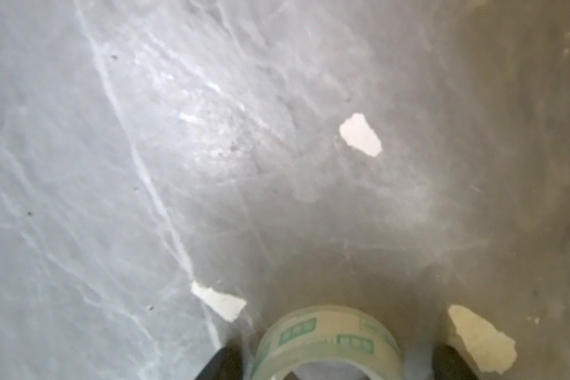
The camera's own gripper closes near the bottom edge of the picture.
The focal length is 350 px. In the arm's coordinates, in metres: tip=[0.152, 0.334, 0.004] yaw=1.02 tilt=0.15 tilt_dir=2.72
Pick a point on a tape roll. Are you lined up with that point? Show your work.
Tape roll: at (328, 336)
Where the gripper would land: (332, 365)
Error right in the image ≈ -0.002 m
Error up in the image ≈ 0.018 m
Image right, in the arm's axes = (cos(yaw), sin(yaw)) = (cos(1.02), sin(1.02)) = (0.523, 0.852)
Image up, in the arm's axes = (-sin(yaw), cos(yaw)) = (-0.852, 0.523)
Move = error right · image right + error up · image up = -0.002 · (0.523, 0.852) + 0.018 · (-0.852, 0.523) = (-0.016, 0.008) m
New position = tip + move = (0.152, 0.334) + (-0.016, 0.008) = (0.136, 0.342) m
Length of the move = √((-0.016)² + 0.008²) = 0.018 m
Lined up (within 0.02 m)? 0.018 < 0.02, so yes
